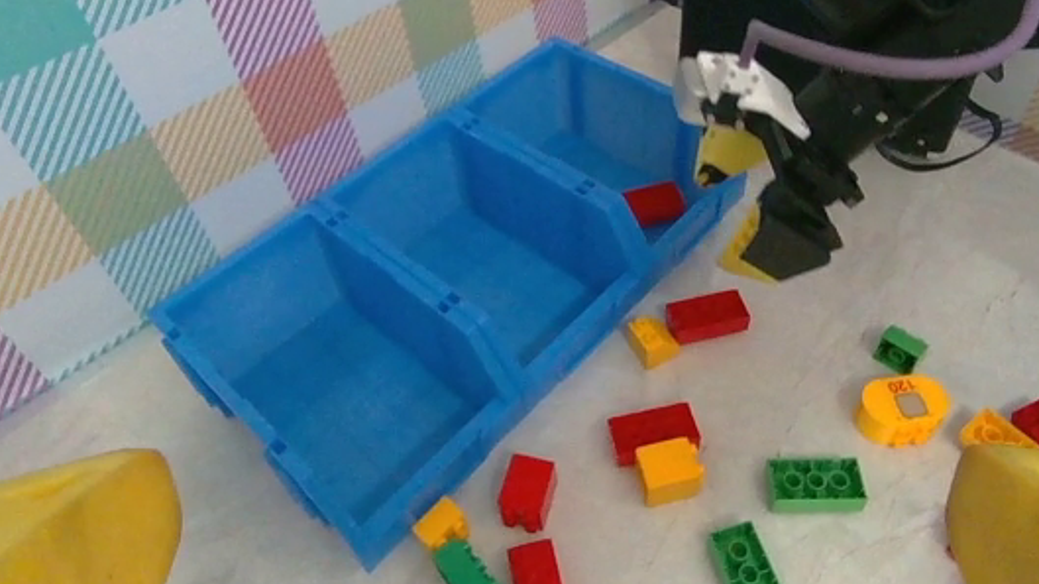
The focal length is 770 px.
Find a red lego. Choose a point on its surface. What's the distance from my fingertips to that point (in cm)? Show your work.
Where the fingertips would meet: at (561, 491), depth ≈ 9.3 cm
Red lego: at (529, 486), depth ≈ 53.7 cm
Ahead = object depth - fingertip depth = 53.7 - 9.3 = 44.4 cm
Right of the fingertips ≈ -1.9 cm
Down from the fingertips ≈ 16.5 cm
Distance = √(ahead² + right² + down²) = √(44.4² + (-1.9)² + 16.5²) = 47.4 cm
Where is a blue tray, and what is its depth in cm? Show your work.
Location: (405, 315)
Edges: (361, 169), (563, 376)
Size in the image = √((563 - 361)² + (376 - 169)²) = 289 px
True size ≈ 24.9 cm
Depth = focal length × true size / size in the image = 770 × 24.9 / 289 = 66.3 cm
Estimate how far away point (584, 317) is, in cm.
61.3
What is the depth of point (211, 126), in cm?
68.2
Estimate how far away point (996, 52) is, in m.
0.368
